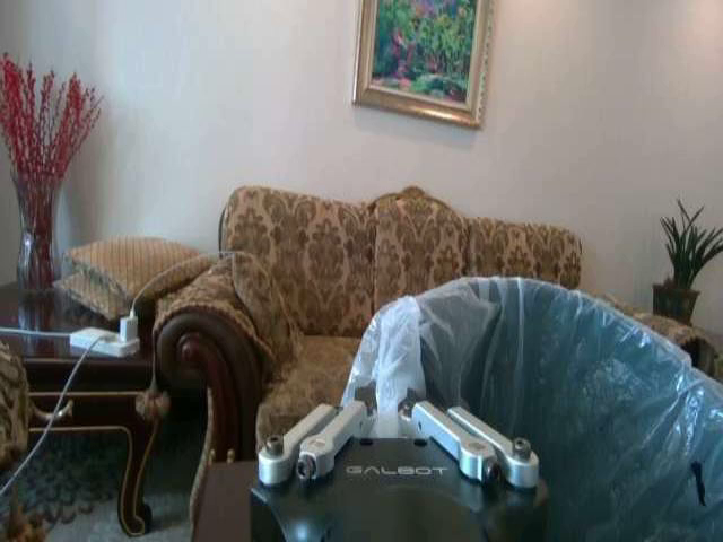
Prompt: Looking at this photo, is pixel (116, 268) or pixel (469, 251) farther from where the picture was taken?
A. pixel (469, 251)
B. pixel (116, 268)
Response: A. pixel (469, 251)

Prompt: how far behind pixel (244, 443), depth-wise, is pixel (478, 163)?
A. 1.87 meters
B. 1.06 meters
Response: B. 1.06 meters

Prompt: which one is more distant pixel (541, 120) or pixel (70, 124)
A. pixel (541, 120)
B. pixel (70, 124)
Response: A. pixel (541, 120)

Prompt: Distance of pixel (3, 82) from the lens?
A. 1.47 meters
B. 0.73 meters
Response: A. 1.47 meters

